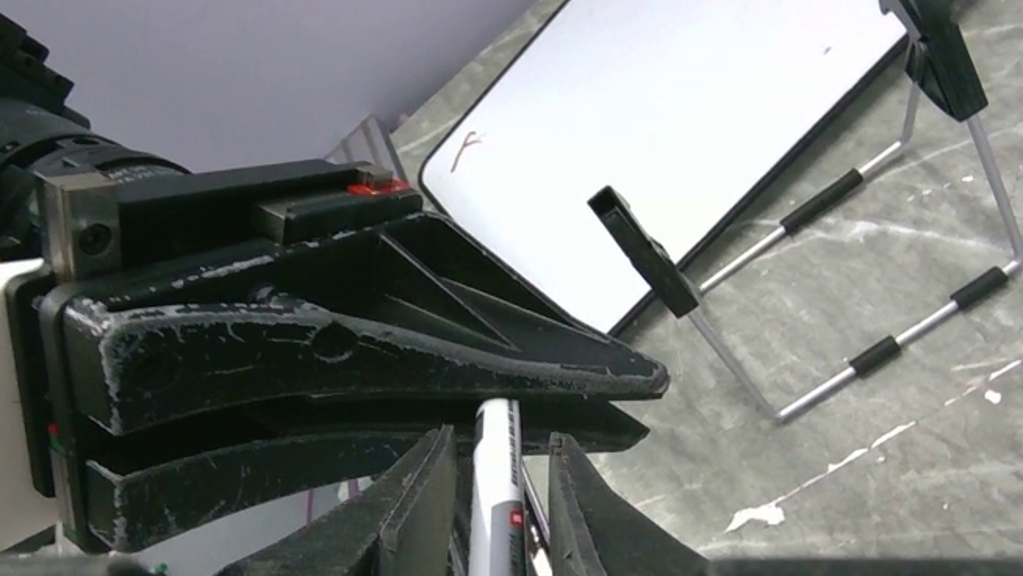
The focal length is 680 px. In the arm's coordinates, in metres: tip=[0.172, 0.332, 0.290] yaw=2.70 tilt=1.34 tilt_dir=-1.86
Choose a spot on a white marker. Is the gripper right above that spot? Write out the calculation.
White marker: at (496, 448)
Spot straight below the gripper: (499, 445)
Error right in the image ~ 0.005 m
Error up in the image ~ -0.003 m
Image right, in the arm's axes = (cos(yaw), sin(yaw)) = (cos(2.70), sin(2.70)) = (-0.904, 0.427)
Image up, in the arm's axes = (-sin(yaw), cos(yaw)) = (-0.427, -0.904)
Move = error right * image right + error up * image up = 0.005 * (-0.904, 0.427) + (-0.003) * (-0.427, -0.904) = (-0.003, 0.005) m
Goal = tip + move = (0.172, 0.332) + (-0.003, 0.005) = (0.169, 0.337) m
Distance to move = sqrt((-0.003)**2 + 0.005**2) = 0.006 m
Lined up (within 0.02 m)? 0.006 < 0.02, so yes
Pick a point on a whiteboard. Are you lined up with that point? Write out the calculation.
Whiteboard: at (667, 90)
Spot straight below the gripper: (499, 445)
Error right in the image ~ -0.036 m (measured parallel to the ground, though from here the point appears right of the landing spot)
Error up in the image ~ 0.357 m
Image right, in the arm's axes = (cos(yaw), sin(yaw)) = (cos(2.70), sin(2.70)) = (-0.904, 0.427)
Image up, in the arm's axes = (-sin(yaw), cos(yaw)) = (-0.427, -0.904)
Move = error right * image right + error up * image up = -0.036 * (-0.904, 0.427) + 0.357 * (-0.427, -0.904) = (-0.120, -0.338) m
Goal = tip + move = (0.172, 0.332) + (-0.120, -0.338) = (0.052, -0.006) m
Distance to move = sqrt((-0.120)**2 + (-0.338)**2) = 0.359 m
Lined up (within 0.02 m)? 0.359 >= 0.02, so no
